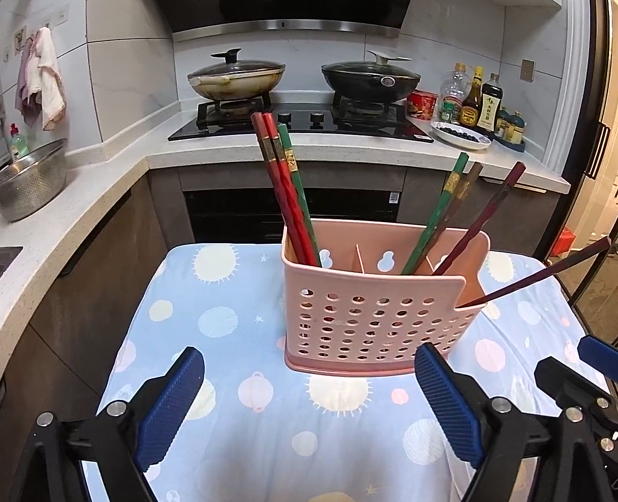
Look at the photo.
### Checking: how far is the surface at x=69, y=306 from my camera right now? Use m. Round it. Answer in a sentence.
That's 0.38m.

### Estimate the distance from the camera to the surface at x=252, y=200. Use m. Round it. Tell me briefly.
Depth: 0.75m.

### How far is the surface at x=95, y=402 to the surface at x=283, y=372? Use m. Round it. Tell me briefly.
Roughly 0.47m in a straight line.

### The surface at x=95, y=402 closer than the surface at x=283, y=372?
Nope.

